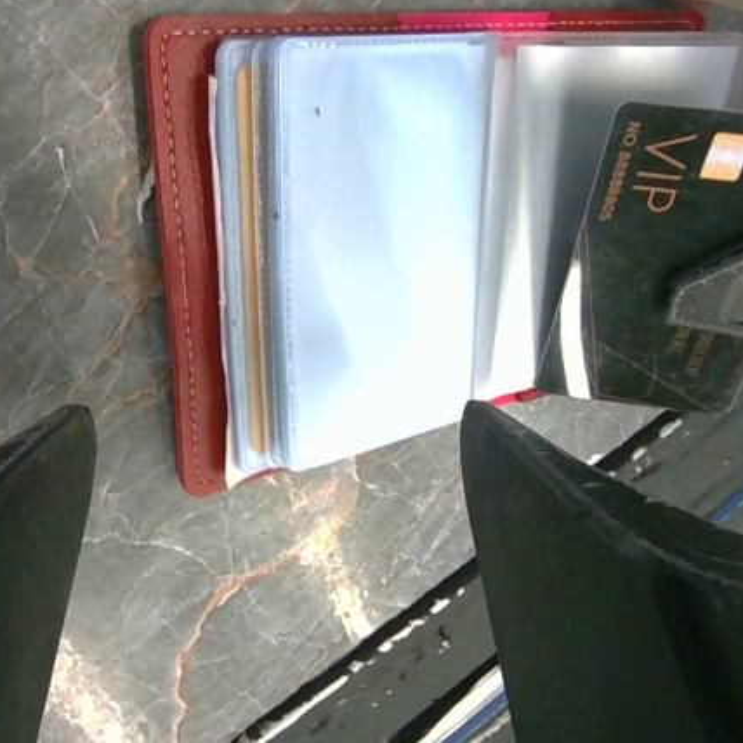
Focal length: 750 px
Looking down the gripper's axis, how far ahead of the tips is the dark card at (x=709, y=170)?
about 60 millimeters
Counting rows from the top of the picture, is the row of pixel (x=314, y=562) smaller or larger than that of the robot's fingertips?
larger
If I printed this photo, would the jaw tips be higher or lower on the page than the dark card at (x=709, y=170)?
lower
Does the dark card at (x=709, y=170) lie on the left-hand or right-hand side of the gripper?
right
